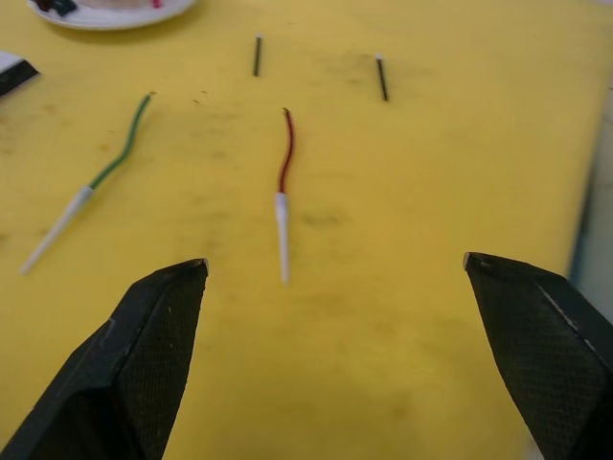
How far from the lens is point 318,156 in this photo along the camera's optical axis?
0.193 m

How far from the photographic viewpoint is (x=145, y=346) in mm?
65

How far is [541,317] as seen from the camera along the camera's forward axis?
7.0 cm

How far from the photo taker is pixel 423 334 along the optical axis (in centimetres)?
13.5

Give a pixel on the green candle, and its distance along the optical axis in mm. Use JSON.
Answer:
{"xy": [101, 173], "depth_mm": 178}

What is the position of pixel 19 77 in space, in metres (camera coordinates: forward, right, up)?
(0.219, -0.172, 0.090)

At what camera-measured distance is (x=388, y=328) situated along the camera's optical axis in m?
0.138

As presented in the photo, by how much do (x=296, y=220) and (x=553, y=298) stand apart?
0.112m

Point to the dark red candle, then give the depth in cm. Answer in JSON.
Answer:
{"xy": [283, 173], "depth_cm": 18.4}

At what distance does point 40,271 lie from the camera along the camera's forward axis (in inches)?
5.78

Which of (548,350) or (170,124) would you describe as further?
(170,124)

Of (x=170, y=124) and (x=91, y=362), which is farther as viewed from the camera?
(x=170, y=124)

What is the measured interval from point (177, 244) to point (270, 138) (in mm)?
78

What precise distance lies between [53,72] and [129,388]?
0.250m

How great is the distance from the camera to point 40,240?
0.510 ft

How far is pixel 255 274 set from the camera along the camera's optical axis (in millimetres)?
150

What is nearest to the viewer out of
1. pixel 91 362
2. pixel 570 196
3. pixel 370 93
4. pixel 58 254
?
pixel 91 362

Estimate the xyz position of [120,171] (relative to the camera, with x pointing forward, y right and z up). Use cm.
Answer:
(18.1, -9.2, 2.8)

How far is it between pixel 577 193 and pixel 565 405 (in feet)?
0.530
